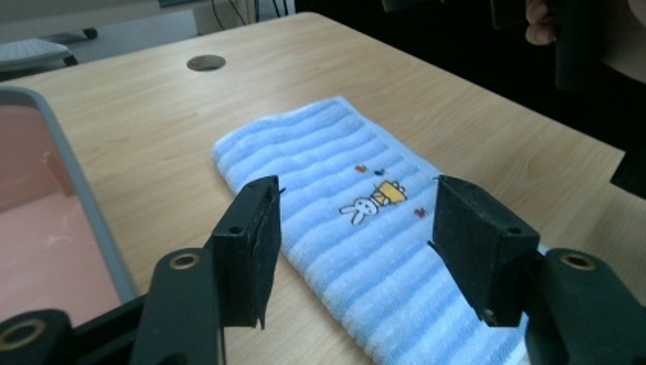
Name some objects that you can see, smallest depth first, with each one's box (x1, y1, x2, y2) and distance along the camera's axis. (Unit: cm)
pink plastic bin: [0, 87, 137, 325]; 22.4 cm
blue striped towel: [212, 97, 526, 365]; 25.1 cm

